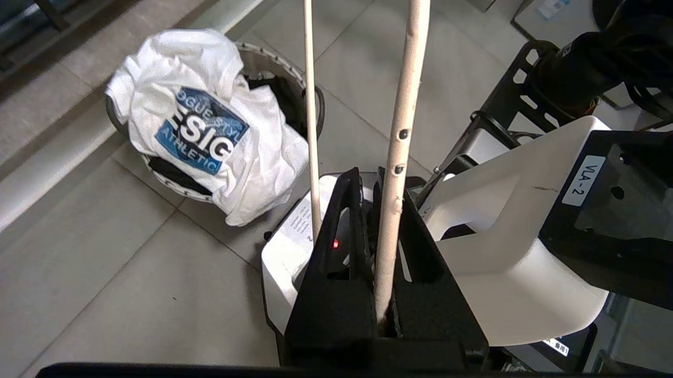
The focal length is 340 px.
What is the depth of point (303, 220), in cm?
80.2
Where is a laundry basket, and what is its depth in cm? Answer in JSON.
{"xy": [263, 62], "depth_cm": 79.2}
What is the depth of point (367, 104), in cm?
119.1
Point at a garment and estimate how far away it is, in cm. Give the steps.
Pixel: (206, 124)
Edge pixels: (165, 160), (257, 87)
Size in pixels = sqrt((257 - 165)^2 + (160 - 87)^2) = 117 px
True size ≈ 23.3 cm
Distance = focal length * true size / size in pixels = 340 * 23.3 / 117 = 67.7 cm
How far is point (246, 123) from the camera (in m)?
0.676
